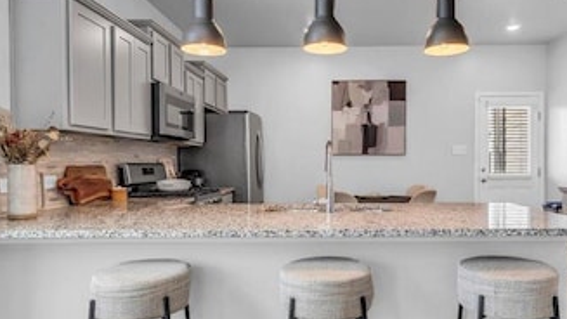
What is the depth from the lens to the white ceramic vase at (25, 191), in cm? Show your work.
Opposite edges: (23, 163), (23, 219)
Actual span across the line of sight ≈ 26.2 cm
Apparent span = 219 - 163 = 56 px
Focal length ≈ 460 px
Depth = focal length · actual span / apparent span = 460 · 26.2 / 56 = 215.2 cm
